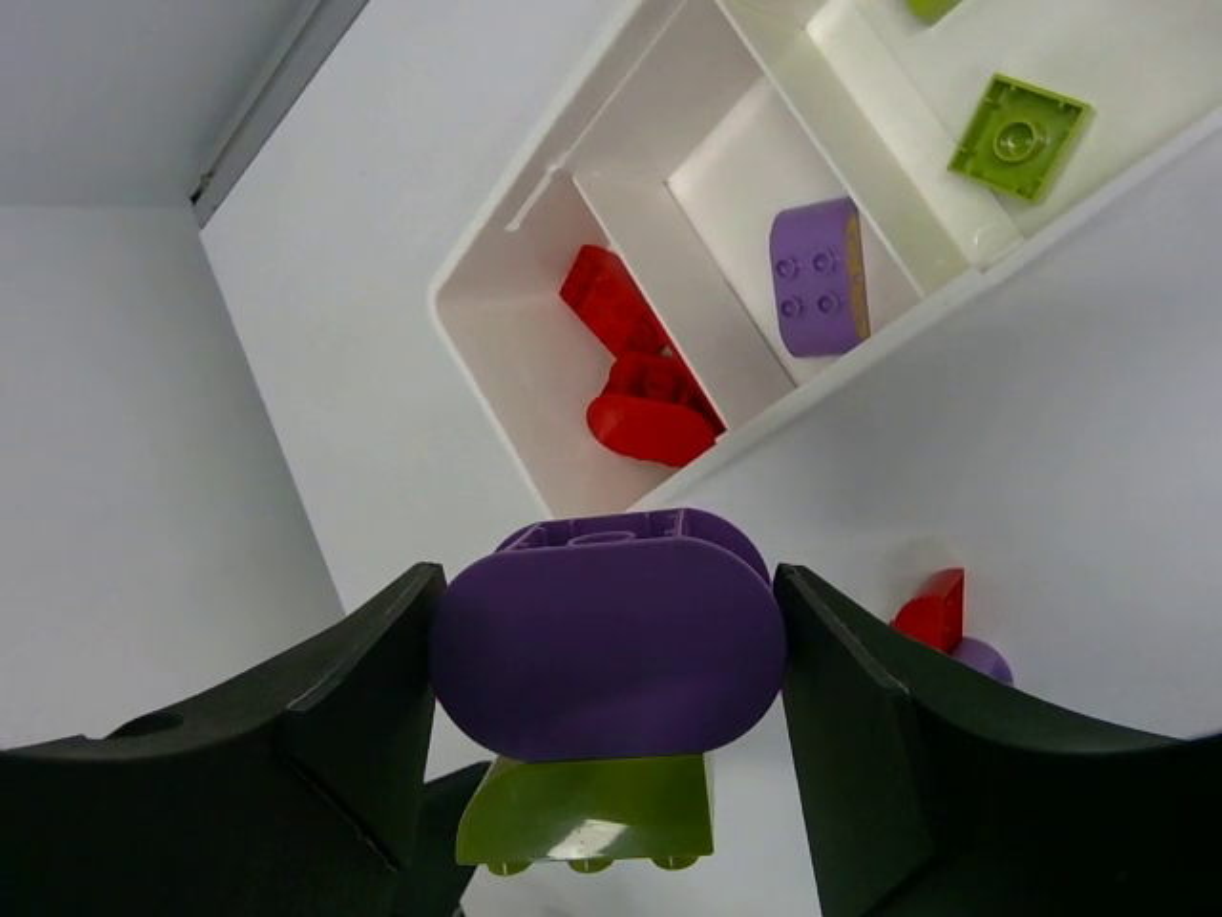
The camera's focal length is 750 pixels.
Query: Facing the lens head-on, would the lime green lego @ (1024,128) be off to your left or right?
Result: left
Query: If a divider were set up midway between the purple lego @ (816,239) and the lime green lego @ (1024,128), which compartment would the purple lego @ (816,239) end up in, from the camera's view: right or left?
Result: left
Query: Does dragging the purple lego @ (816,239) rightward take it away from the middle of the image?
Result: yes
